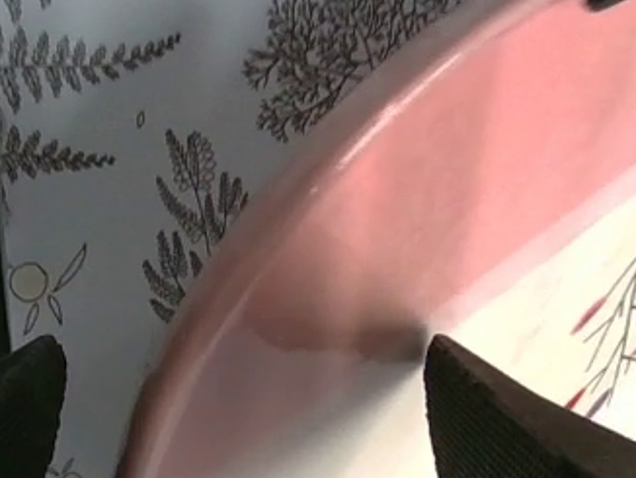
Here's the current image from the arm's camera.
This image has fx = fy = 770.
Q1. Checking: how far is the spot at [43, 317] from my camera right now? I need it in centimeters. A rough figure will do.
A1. 16 centimeters

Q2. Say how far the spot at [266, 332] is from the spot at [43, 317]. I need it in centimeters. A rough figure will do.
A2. 7 centimeters

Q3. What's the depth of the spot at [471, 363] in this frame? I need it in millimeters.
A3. 127 millimeters

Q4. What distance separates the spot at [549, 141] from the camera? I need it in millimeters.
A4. 140 millimeters

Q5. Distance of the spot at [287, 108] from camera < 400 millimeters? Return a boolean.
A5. True

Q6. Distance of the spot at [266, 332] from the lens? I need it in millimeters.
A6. 115 millimeters

